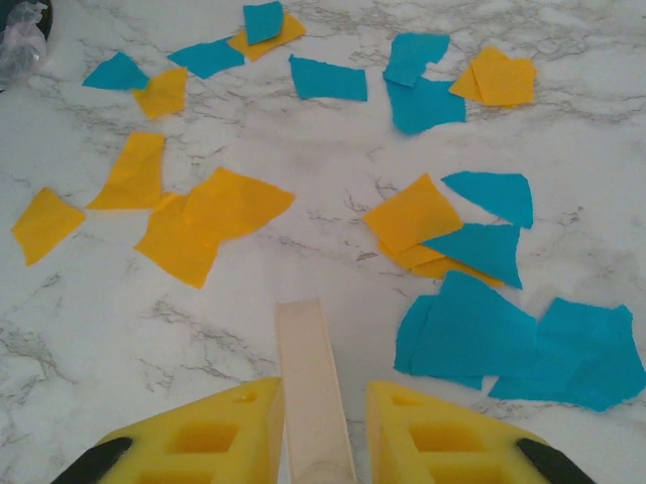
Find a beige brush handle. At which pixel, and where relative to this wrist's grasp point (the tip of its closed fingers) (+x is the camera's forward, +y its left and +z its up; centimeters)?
(308, 364), offset (5.6, 0.6, -0.9)

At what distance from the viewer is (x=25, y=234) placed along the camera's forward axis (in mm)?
299

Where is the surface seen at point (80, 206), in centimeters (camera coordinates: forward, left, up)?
(30.6, 18.8, 3.0)

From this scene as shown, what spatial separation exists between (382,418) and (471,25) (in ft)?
1.292

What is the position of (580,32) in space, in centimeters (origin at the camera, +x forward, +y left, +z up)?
(35.1, -23.0, 19.0)

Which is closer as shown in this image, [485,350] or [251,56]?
[485,350]

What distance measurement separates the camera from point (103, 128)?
0.337m

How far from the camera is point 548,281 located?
0.261m

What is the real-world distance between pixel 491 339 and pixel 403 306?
57mm

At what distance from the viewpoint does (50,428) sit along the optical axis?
242 millimetres

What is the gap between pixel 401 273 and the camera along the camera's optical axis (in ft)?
0.884

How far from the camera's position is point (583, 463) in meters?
0.219

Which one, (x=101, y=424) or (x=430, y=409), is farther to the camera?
(x=101, y=424)

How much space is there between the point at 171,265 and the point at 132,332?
0.051m

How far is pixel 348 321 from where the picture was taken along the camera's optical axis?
10.17 inches

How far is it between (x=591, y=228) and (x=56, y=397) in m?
0.374

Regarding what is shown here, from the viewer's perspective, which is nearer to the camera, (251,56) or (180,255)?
(180,255)

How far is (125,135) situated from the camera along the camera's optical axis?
0.332 metres
